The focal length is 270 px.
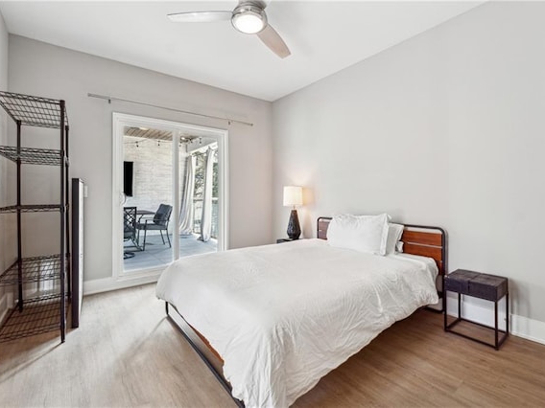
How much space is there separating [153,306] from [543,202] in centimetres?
358

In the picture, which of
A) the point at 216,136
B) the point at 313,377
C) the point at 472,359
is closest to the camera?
the point at 313,377

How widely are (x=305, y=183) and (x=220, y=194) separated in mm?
1355

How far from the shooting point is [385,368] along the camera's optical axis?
188 centimetres

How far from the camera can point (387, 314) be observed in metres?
1.97

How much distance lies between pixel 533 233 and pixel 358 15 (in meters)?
2.37

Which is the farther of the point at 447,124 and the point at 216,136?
the point at 216,136

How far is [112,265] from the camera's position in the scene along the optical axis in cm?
334

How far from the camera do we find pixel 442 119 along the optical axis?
2730 mm

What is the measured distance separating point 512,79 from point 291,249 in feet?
7.92

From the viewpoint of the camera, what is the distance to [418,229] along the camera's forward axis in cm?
291

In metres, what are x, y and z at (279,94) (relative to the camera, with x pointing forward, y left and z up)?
(4.51, -0.11, 1.80)

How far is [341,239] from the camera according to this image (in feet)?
10.0

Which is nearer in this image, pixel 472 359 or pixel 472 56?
pixel 472 359

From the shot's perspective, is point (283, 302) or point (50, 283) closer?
point (283, 302)

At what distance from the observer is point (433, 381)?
1.76 m

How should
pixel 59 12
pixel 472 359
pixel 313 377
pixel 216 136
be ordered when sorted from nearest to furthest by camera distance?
pixel 313 377 → pixel 472 359 → pixel 59 12 → pixel 216 136

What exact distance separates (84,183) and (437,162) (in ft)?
12.6

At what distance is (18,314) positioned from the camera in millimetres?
2586

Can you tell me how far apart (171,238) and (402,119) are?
3.34 meters

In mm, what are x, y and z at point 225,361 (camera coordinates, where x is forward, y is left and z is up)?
(1463, 256, -844)

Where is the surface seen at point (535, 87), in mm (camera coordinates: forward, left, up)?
(2207, -2050, 909)

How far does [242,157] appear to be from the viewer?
451 cm
